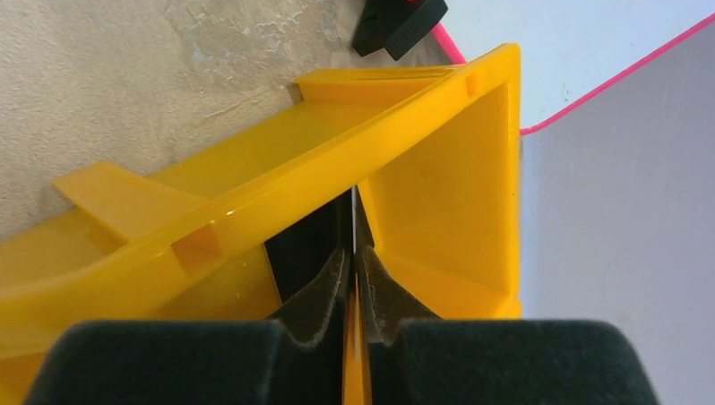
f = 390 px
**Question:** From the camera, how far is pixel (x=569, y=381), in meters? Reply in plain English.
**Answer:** Pixel (x=569, y=381) appears at a camera distance of 0.030 m.

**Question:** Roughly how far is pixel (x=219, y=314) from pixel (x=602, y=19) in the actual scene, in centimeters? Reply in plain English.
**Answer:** The distance from pixel (x=219, y=314) to pixel (x=602, y=19) is 23.0 cm.

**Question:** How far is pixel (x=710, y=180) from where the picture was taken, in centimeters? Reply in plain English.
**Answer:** The z-distance from the camera to pixel (x=710, y=180) is 31.0 cm.

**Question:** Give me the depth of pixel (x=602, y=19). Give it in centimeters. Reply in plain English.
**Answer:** From the lens, pixel (x=602, y=19) is about 19.8 cm away.

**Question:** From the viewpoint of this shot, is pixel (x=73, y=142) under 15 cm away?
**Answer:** yes

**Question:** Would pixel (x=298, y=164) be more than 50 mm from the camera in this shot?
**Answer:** yes

